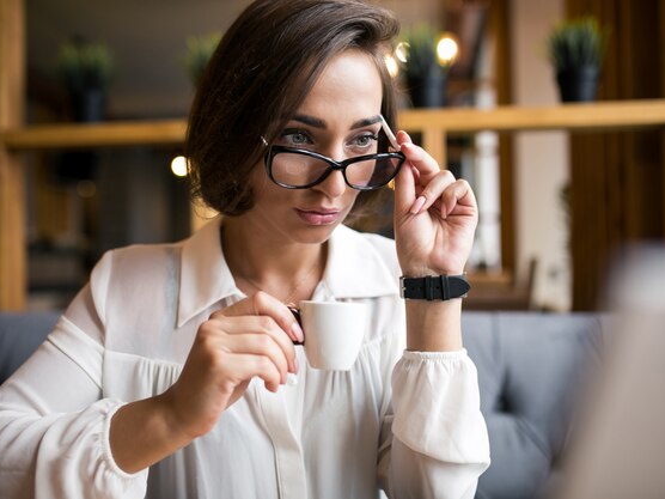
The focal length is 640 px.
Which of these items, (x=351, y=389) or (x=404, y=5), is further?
(x=404, y=5)

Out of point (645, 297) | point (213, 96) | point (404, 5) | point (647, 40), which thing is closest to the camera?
point (645, 297)

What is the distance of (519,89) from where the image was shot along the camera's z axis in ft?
16.9

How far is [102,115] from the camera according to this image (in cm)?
225

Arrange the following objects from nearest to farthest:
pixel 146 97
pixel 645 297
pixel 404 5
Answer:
pixel 645 297, pixel 404 5, pixel 146 97

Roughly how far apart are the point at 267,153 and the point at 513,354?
0.69 metres

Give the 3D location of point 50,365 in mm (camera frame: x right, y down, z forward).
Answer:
(-446, 184, 1009)

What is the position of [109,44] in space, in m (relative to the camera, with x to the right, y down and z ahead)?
(-2.66, -2.44, 7.61)

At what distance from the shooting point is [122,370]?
1.07m

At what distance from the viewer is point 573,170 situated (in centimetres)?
388

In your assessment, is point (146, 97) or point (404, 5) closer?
point (404, 5)

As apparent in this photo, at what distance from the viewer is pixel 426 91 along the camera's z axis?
6.88 ft

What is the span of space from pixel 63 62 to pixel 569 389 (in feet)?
6.64

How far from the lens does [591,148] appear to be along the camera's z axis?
125 inches

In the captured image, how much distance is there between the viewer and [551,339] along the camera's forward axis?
133 centimetres

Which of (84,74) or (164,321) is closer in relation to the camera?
(164,321)

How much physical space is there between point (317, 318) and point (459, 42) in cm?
758

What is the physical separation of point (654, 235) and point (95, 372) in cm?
194

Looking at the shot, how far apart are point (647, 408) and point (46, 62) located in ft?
29.8

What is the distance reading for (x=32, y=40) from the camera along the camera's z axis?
7.32 m

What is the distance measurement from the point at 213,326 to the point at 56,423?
29 centimetres

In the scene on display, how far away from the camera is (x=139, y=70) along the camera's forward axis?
8.84 meters

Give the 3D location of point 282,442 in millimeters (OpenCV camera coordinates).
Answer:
(-81, 313, 1046)
